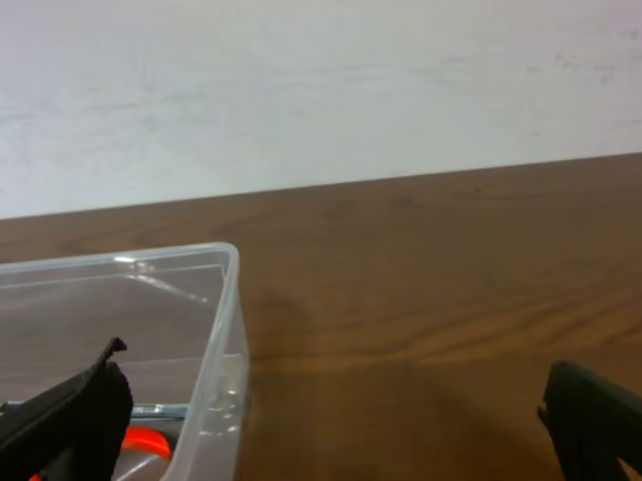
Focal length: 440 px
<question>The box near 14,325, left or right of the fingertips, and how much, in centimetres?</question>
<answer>Left: 24.2 cm</answer>
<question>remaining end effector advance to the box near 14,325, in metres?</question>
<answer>0.194 m</answer>
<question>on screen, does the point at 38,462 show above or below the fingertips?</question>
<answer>Below</answer>
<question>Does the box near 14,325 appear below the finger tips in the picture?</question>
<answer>No</answer>
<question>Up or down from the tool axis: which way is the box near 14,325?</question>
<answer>Down</answer>
